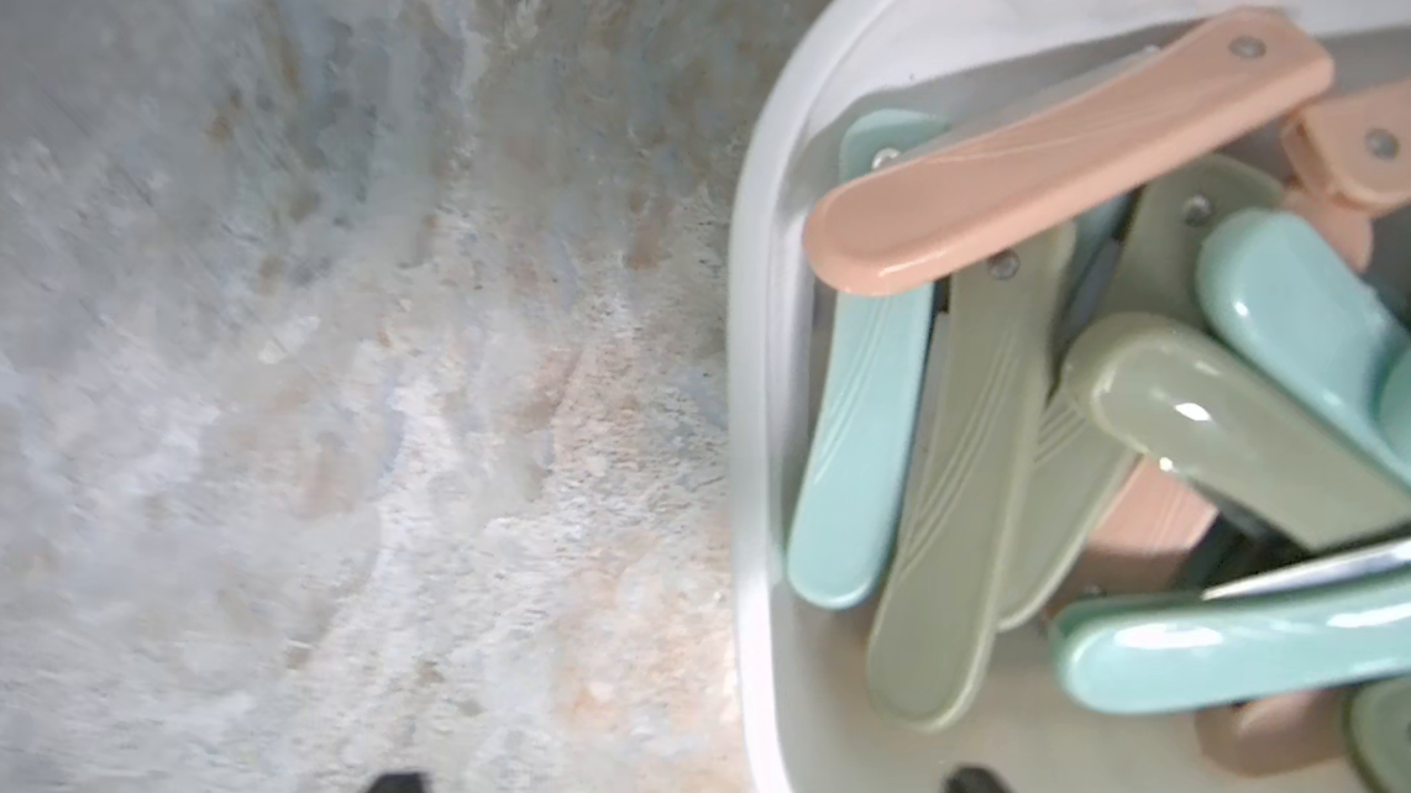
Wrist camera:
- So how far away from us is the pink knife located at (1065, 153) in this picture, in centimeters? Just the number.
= 15.4
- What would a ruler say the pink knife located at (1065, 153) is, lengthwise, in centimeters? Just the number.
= 10.1
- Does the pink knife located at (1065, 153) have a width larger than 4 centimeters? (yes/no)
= No.
